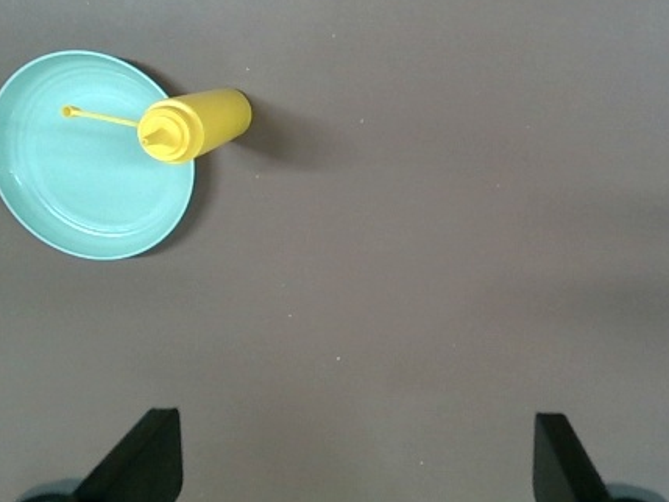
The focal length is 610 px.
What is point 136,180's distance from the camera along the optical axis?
602 mm

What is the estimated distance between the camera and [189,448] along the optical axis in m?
0.697

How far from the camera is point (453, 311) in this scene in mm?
599

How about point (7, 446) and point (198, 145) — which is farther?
point (7, 446)

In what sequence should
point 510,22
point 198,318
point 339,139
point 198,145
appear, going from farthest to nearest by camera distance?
point 198,318, point 339,139, point 510,22, point 198,145

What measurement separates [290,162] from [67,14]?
245 millimetres

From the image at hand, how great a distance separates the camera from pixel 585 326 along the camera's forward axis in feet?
1.910

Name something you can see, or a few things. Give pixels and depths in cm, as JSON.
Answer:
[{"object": "yellow bottle", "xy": [194, 123], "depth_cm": 43.9}]

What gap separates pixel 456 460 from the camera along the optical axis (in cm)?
65.2

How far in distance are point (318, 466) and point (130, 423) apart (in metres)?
0.211

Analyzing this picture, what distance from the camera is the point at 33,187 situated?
0.617 m

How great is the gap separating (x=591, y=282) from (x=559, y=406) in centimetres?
13.8

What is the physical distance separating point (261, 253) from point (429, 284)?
16.9 cm

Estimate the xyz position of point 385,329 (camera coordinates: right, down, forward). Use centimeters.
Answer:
(5.3, 7.9, 61.6)

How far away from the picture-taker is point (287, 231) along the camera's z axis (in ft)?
1.966

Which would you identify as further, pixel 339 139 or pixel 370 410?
pixel 370 410

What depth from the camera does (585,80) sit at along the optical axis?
1.672 feet

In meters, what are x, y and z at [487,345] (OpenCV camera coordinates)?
(0.155, 0.095, 0.605)
